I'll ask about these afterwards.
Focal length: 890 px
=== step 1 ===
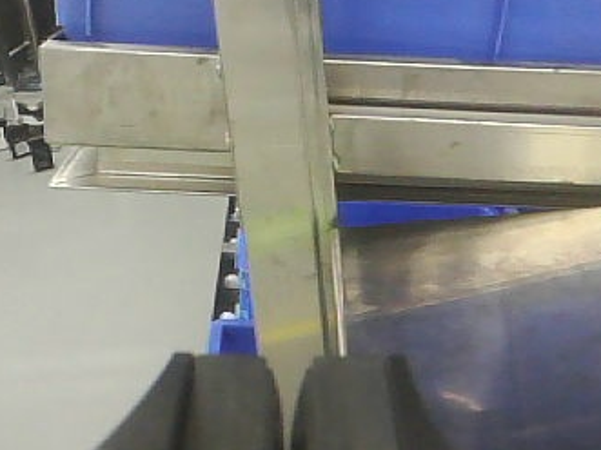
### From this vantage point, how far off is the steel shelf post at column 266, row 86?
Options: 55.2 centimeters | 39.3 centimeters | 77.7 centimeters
55.2 centimeters

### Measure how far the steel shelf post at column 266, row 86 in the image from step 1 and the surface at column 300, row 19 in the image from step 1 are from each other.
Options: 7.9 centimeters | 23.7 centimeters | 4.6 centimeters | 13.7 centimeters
4.6 centimeters

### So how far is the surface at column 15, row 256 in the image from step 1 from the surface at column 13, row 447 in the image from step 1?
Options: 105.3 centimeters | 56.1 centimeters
105.3 centimeters

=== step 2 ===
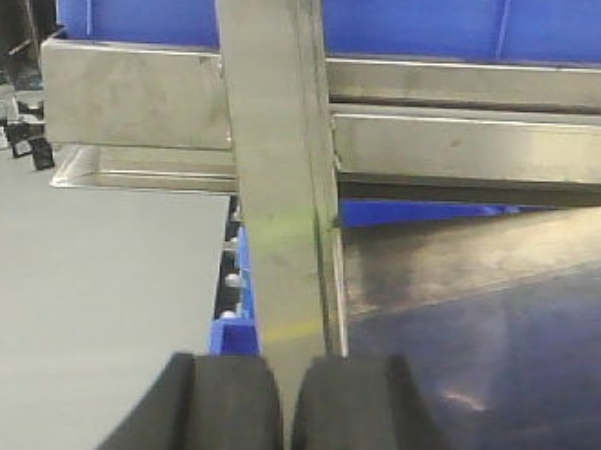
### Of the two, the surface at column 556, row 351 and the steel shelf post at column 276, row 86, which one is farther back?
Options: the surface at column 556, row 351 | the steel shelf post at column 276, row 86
the steel shelf post at column 276, row 86

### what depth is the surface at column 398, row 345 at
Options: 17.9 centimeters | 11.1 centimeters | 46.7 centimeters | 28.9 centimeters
46.7 centimeters

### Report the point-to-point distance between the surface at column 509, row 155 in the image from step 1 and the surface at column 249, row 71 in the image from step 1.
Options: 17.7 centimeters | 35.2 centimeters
17.7 centimeters

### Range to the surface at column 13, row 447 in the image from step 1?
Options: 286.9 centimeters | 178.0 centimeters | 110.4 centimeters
178.0 centimeters

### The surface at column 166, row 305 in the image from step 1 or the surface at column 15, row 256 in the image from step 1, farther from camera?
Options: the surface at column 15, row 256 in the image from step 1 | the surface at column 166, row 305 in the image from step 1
the surface at column 15, row 256 in the image from step 1

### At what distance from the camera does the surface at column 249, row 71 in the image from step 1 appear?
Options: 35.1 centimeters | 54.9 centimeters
54.9 centimeters

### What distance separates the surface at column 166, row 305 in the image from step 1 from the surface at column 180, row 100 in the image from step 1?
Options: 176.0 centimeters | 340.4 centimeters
176.0 centimeters

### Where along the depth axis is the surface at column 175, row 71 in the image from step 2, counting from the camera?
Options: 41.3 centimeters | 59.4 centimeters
59.4 centimeters

